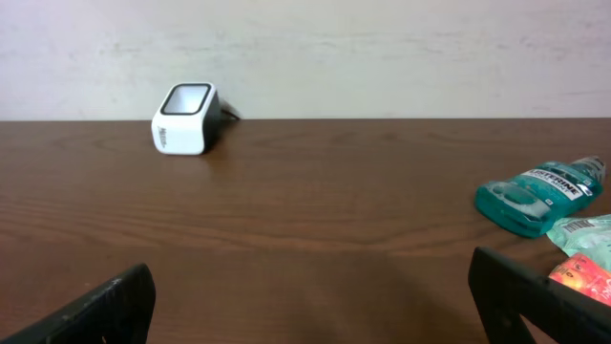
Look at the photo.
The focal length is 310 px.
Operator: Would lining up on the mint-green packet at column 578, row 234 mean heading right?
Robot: Yes
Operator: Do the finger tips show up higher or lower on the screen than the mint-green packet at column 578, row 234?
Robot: Lower
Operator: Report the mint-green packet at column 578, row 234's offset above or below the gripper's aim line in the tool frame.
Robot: Down 0.114 m
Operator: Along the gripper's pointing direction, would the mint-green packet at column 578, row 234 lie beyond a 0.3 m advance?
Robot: No
